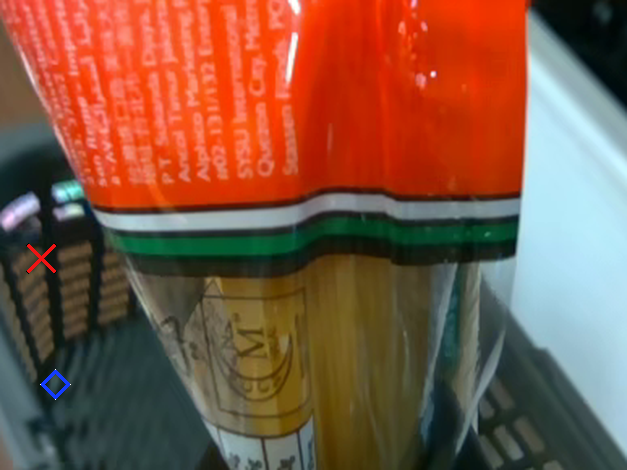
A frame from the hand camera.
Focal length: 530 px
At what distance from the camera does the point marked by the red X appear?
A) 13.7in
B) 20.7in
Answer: A
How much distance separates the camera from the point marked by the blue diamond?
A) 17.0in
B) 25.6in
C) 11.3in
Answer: A
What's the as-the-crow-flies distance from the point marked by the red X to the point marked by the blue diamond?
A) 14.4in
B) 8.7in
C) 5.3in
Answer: C
